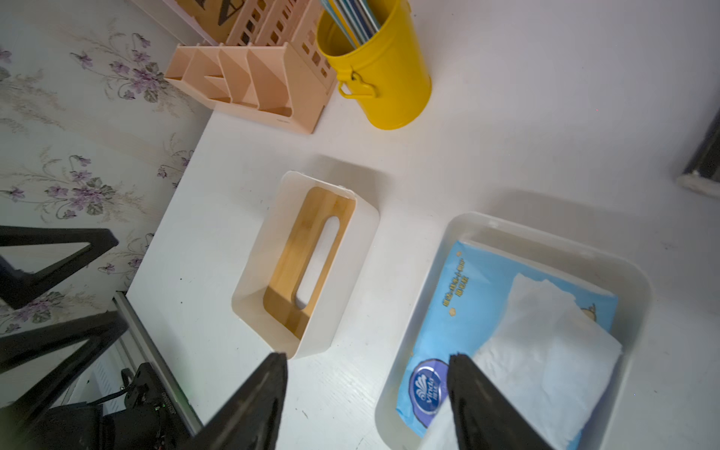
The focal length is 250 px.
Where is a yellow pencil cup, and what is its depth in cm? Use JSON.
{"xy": [381, 71], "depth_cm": 24.4}
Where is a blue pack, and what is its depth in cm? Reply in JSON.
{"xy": [466, 310], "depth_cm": 18.0}
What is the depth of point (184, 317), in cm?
42.5
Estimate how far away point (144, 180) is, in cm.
52.8
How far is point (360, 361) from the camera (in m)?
0.272
